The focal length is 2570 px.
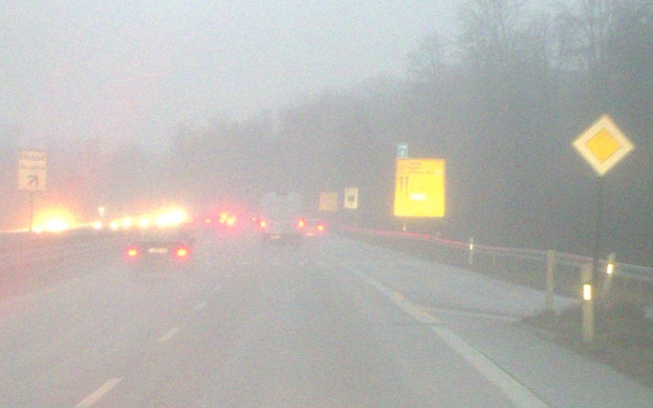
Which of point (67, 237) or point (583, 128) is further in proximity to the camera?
point (67, 237)

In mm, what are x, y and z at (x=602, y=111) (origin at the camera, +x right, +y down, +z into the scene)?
(3563, -1187, 33081)

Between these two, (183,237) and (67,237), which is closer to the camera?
(183,237)

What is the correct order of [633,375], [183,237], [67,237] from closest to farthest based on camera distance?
[633,375]
[183,237]
[67,237]

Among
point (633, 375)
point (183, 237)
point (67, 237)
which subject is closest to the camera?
point (633, 375)

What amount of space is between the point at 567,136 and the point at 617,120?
672mm

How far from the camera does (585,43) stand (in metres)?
33.0

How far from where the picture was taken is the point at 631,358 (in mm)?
32981

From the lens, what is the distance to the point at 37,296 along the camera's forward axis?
2653 inches

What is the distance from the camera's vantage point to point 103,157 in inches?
2668

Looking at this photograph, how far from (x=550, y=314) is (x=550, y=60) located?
129 inches

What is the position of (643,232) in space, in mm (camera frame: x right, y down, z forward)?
(4088, 367, 33001)

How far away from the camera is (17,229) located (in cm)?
6746

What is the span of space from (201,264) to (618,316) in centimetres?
3145

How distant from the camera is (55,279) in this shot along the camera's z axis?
67.6 metres

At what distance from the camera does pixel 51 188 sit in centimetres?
6758

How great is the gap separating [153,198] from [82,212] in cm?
190

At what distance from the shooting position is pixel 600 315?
109 feet

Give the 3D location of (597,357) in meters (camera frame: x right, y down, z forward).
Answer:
(3.50, 1.97, 33.07)

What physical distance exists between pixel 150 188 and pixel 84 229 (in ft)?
6.71

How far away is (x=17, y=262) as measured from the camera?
67.6 meters

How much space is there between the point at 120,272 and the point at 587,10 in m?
36.1
